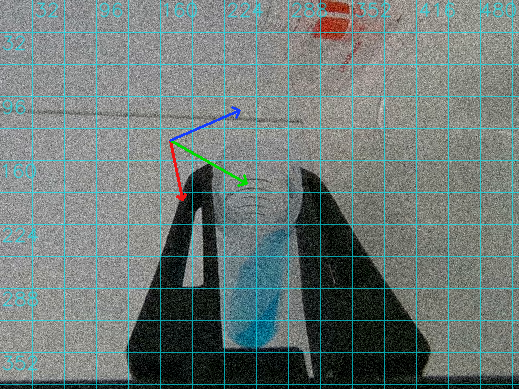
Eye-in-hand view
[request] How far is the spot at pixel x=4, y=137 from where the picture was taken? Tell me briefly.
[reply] I'd estimate 322 mm.
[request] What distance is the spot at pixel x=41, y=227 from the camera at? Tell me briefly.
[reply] Roughly 302 mm.
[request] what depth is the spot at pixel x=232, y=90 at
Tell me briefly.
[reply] Its depth is about 430 mm.
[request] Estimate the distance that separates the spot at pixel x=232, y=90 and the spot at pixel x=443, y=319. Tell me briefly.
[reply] Just about 321 mm.
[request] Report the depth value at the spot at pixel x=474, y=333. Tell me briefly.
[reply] Close to 248 mm.
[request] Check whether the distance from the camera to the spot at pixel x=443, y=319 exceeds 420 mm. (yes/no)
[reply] no
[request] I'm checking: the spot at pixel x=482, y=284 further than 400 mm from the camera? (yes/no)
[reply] no
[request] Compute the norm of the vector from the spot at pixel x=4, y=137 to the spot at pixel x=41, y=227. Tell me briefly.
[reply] I'd say 104 mm.
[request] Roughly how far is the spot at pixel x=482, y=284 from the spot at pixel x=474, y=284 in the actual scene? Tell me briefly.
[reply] Somewhere around 6 mm.
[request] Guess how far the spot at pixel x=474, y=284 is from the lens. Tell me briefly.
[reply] 247 mm or so.
